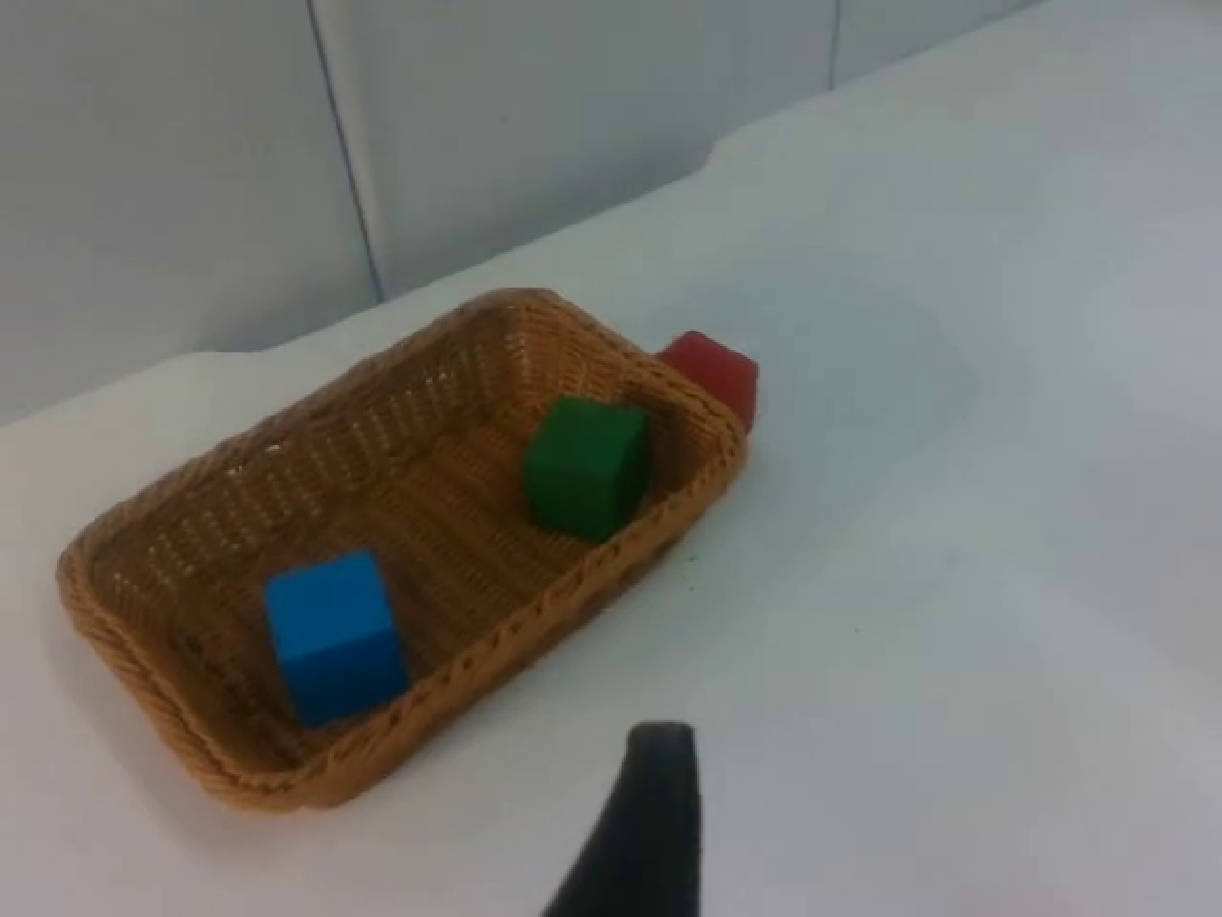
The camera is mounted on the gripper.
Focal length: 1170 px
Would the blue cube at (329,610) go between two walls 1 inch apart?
No
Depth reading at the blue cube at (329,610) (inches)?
20.0
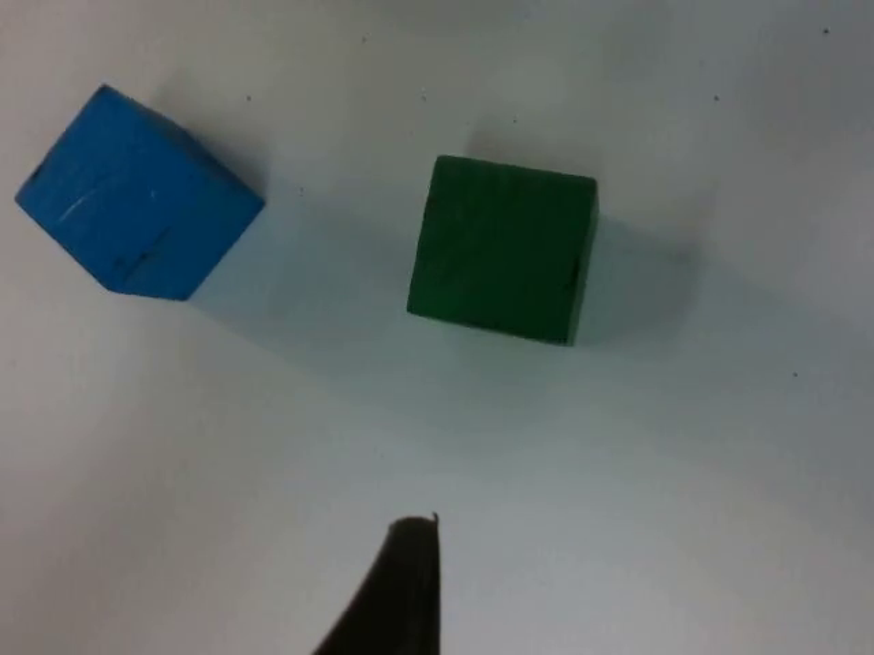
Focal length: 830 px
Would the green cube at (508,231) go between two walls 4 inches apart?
Yes
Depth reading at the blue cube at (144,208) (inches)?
10.6
